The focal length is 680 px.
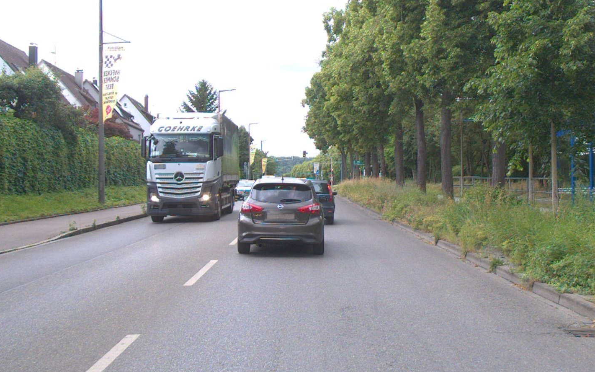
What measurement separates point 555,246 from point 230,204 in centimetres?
2070

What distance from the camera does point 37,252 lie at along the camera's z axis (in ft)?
50.5

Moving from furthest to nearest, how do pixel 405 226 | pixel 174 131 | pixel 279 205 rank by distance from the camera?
pixel 174 131
pixel 405 226
pixel 279 205

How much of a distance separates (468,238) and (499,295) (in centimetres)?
494

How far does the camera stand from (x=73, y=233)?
1965cm

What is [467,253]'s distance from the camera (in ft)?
44.9

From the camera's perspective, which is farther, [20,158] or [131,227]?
[20,158]

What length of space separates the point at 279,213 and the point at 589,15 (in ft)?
24.2

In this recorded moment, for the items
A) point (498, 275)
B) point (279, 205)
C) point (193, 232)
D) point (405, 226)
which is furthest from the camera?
point (405, 226)

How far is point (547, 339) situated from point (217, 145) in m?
19.8

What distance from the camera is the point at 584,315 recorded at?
7798 mm

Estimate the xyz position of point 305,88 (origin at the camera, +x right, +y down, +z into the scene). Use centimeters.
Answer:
(77, -839, 6113)

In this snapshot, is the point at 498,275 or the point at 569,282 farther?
the point at 498,275

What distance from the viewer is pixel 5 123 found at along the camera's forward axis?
26338 mm

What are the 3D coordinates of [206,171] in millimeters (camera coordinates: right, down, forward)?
(-3337, -517, 24933)

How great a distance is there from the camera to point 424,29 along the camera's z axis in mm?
21120

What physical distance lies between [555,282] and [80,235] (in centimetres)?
1466

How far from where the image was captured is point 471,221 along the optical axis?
1469cm

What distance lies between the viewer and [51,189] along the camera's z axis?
100 ft

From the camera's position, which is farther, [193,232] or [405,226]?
[405,226]

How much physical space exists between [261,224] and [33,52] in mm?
57594

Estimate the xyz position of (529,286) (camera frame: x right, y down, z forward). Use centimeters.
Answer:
(344, 142, 990)

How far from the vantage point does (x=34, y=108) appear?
30.1 m
